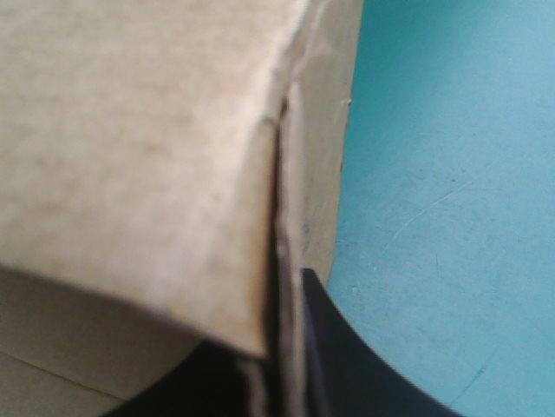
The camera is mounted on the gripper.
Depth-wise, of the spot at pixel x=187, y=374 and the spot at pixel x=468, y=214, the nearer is the spot at pixel x=187, y=374.
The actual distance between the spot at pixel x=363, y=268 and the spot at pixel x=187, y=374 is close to seven inches.
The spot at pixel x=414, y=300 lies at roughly nine inches from the camera.
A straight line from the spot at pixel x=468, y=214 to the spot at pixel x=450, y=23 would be seven inches long.
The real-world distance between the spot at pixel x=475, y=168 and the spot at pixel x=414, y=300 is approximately four inches.
